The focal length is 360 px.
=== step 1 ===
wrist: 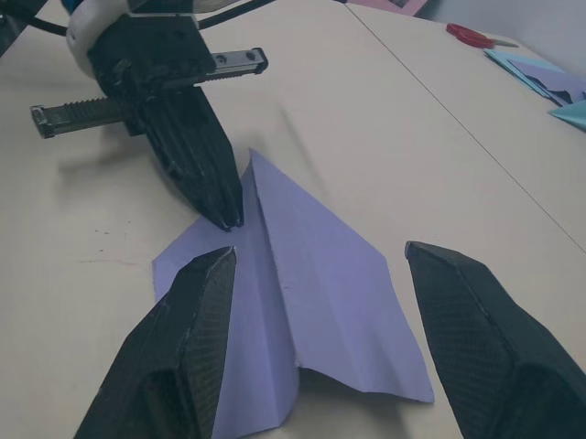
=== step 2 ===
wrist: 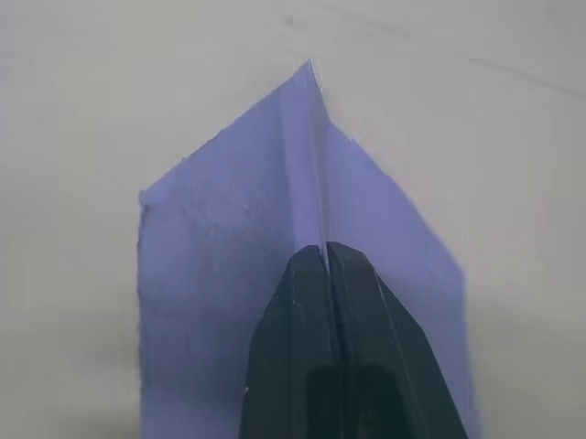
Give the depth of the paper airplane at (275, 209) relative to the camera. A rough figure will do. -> About 105 mm
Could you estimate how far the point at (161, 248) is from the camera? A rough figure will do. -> About 99 mm
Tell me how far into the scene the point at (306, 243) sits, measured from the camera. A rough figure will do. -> About 98 mm
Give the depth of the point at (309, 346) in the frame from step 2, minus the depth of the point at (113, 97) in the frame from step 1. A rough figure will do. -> -111 mm
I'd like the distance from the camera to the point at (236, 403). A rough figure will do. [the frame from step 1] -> About 124 mm
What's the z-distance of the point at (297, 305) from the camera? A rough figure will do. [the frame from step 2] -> About 66 mm
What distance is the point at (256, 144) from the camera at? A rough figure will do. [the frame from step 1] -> About 247 mm
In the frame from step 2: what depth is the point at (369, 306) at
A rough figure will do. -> About 67 mm
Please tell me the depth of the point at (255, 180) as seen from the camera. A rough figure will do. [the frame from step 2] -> About 109 mm
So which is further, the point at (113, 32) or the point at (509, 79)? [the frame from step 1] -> The point at (509, 79)
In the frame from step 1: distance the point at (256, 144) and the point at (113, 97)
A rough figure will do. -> About 98 mm
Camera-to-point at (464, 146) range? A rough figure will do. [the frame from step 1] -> About 330 mm
